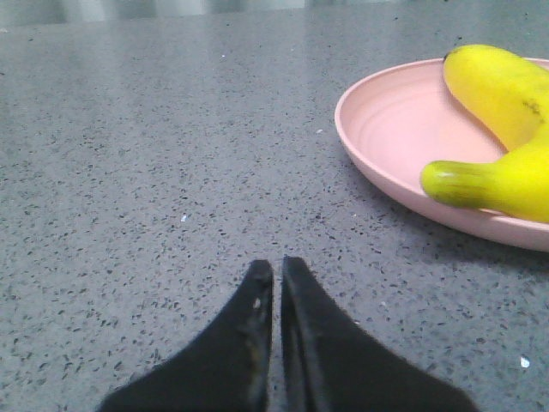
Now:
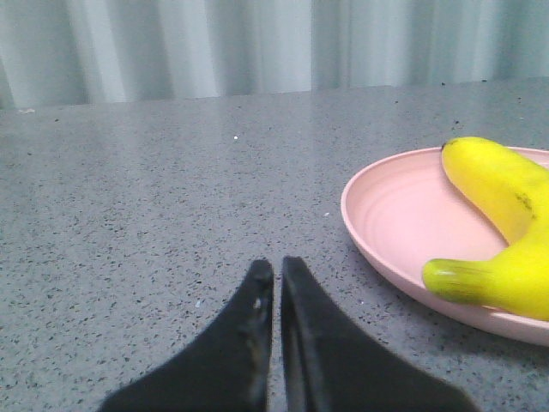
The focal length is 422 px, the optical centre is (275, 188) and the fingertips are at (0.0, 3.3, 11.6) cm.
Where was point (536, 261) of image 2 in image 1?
[544, 162]
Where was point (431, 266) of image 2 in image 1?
[432, 168]
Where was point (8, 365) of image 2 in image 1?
out of view
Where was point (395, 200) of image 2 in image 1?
[392, 114]
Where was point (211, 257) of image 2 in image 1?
[197, 174]
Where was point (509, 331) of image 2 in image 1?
[508, 237]
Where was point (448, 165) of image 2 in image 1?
[449, 76]
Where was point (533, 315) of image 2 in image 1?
[534, 218]
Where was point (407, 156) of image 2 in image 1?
[406, 68]
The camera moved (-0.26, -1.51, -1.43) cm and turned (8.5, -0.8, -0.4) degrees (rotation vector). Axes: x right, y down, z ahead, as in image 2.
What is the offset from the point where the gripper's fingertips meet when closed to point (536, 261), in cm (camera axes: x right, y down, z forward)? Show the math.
Same point in image 1: (544, 162)
Lens distortion: small
With the camera's turn undone = (544, 162) rotated by (-8.5, 0.8, 0.4) degrees = (553, 227)
Parallax in y = 227 - 261 = -34 px
Pixels from centre = 227 - 188 = 39 px
Depth = (focal length · move down - pixels from centre · move ahead) / parallax = (422 · (-1.51) - 39 · (-1.43)) / (-34) = (-637.22 - (-55.77)) / (-34) = -581.45 / (-34) = 17.1 cm
Right of the camera = (x - centre x) · depth / focal length = (536 - 275) · 17.1 / 422 = 10.6 cm
Down from the camera = (y - centre y) · depth / focal length = (261 - 188) · 17.1 / 422 = 3.0 cm
Offset = (right, down, depth) - fingertips = (10.6, 3.0, 17.1) - (0.0, 3.3, 11.6) = (10.6, -0.3, 5.5) cm
Between the fingers? no
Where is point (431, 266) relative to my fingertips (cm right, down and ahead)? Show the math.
Same point in image 1: (432, 168)
Lens distortion: small
With the camera's turn undone = (432, 168) rotated by (-8.5, 0.8, 0.4) degrees = (439, 232)
Parallax in y = 232 - 266 = -34 px
Pixels from centre = 232 - 188 = 44 px
Depth = (focal length · move down - pixels from centre · move ahead) / parallax = (422 · (-1.51) - 44 · (-1.43)) / (-34) = (-637.22 - (-62.92)) / (-34) = -574.3 / (-34) = 16.9 cm
Right of the camera = (x - centre x) · depth / focal length = (431 - 275) · 16.9 / 422 = 6.2 cm
Down from the camera = (y - centre y) · depth / focal length = (266 - 188) · 16.9 / 422 = 3.1 cm
Offset = (right, down, depth) - fingertips = (6.2, 3.1, 16.9) - (0.0, 3.3, 11.6) = (6.2, -0.2, 5.3) cm
Between the fingers? no
